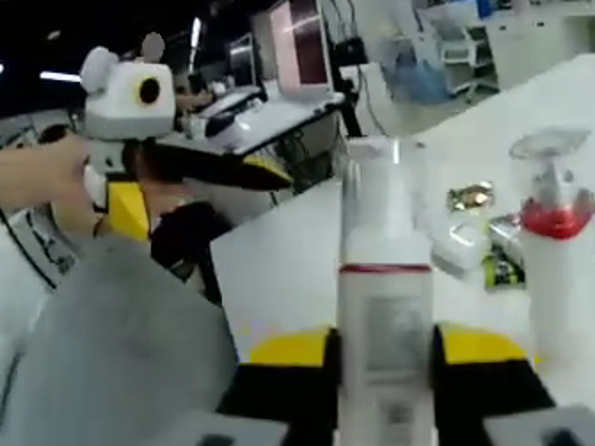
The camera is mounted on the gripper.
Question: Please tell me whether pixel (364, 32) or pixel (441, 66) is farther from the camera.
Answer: Pixel (364, 32) lies farther out.

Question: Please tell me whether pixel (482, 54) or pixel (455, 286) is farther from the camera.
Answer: Pixel (482, 54) lies farther out.

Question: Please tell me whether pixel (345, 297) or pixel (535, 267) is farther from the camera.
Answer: Pixel (535, 267) lies farther out.

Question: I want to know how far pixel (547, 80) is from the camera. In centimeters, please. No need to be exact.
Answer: It's about 72 cm away.

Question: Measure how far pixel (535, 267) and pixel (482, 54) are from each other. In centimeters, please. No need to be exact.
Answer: My estimate is 342 cm.

